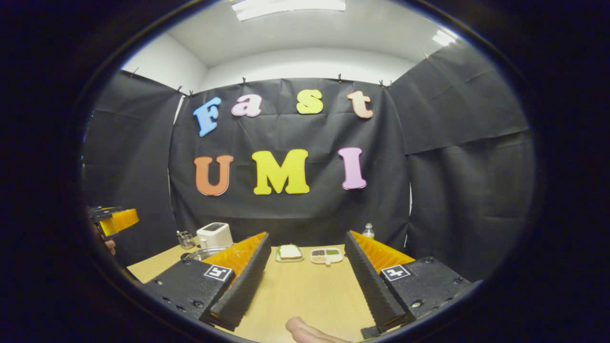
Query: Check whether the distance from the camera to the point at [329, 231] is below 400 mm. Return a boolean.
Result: False
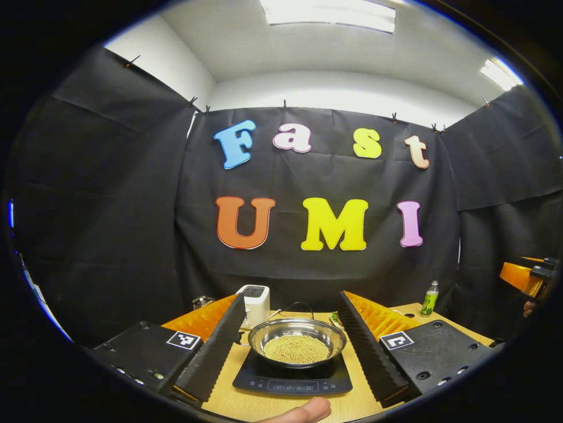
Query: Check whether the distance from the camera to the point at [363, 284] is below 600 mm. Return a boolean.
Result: False
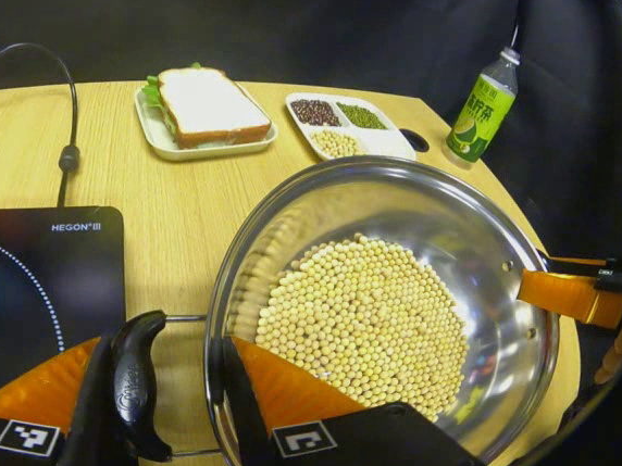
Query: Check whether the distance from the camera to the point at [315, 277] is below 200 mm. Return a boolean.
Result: False
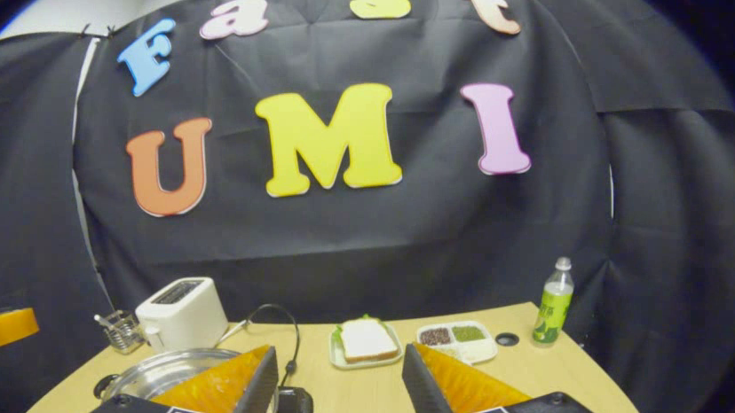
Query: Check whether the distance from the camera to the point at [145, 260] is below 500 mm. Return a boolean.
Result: False
